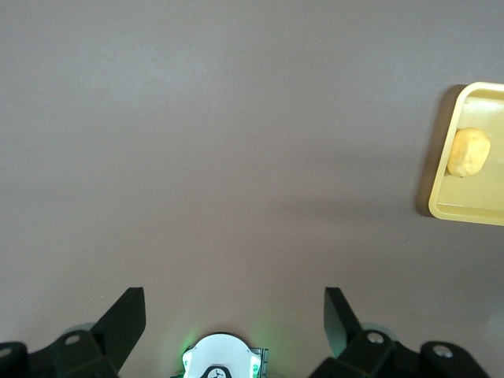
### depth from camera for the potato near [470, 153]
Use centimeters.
56.4 cm

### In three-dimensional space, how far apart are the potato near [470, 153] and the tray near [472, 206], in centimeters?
12.7 cm

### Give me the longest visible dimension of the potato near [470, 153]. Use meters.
0.093 m

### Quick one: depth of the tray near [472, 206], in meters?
0.624 m

